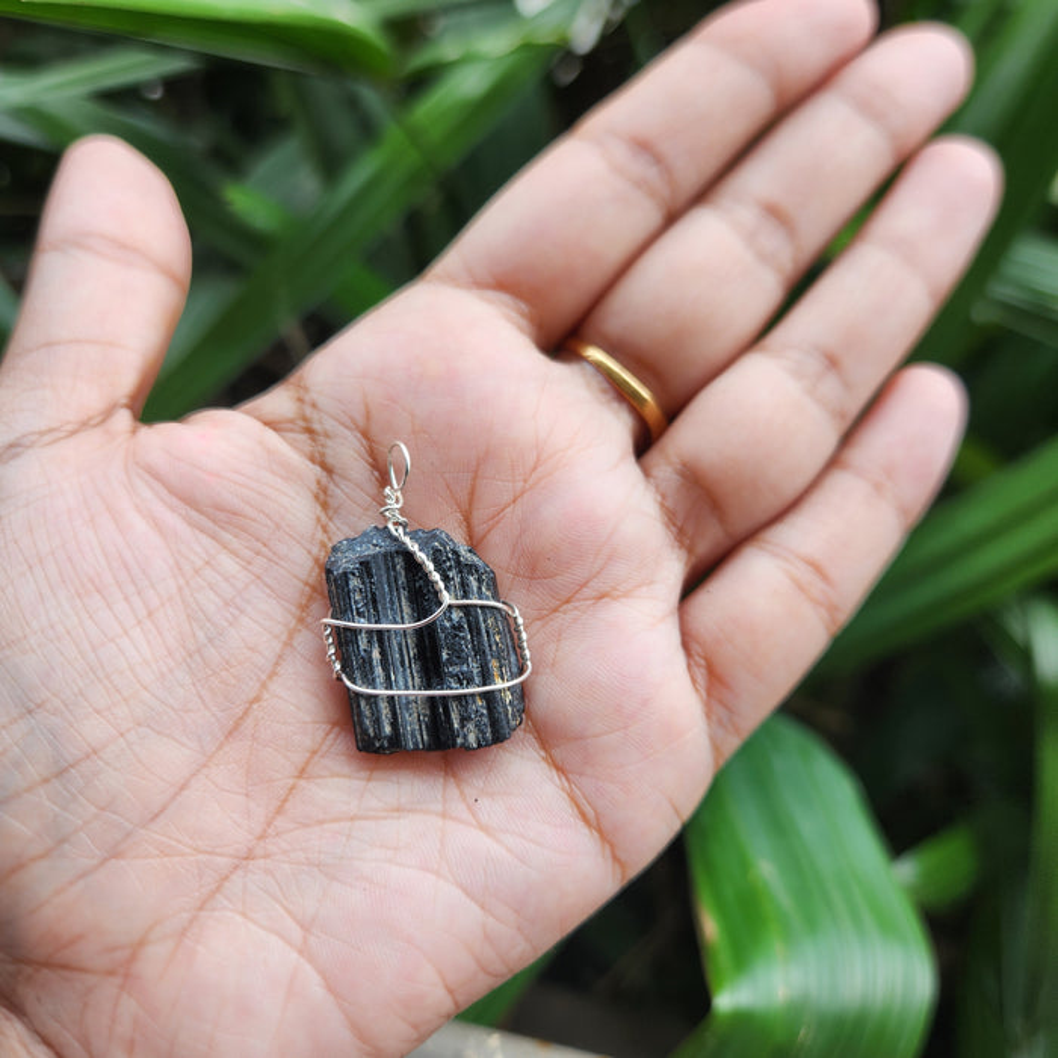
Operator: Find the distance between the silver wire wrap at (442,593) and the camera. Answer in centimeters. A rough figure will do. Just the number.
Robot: 20
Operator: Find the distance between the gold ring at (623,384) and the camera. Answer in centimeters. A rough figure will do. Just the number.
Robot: 23
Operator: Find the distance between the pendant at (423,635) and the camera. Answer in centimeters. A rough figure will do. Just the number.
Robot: 21
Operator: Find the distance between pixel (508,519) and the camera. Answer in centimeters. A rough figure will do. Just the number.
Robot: 21
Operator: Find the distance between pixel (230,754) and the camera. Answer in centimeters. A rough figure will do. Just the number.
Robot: 19
